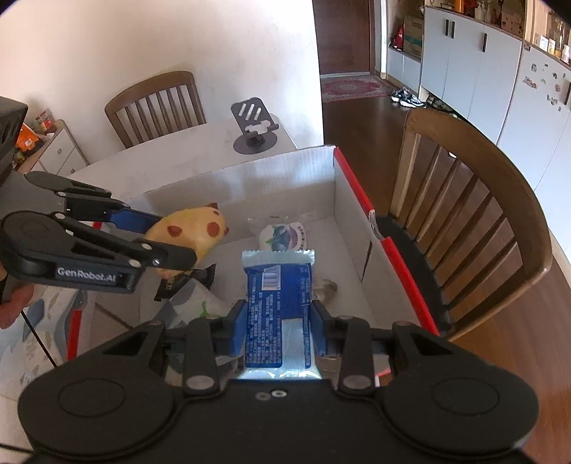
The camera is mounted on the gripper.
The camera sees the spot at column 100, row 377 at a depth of five centimetres.
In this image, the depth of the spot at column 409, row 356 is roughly six centimetres.
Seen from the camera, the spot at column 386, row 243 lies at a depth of eighteen centimetres.
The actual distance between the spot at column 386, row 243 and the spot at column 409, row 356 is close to thirteen centimetres.
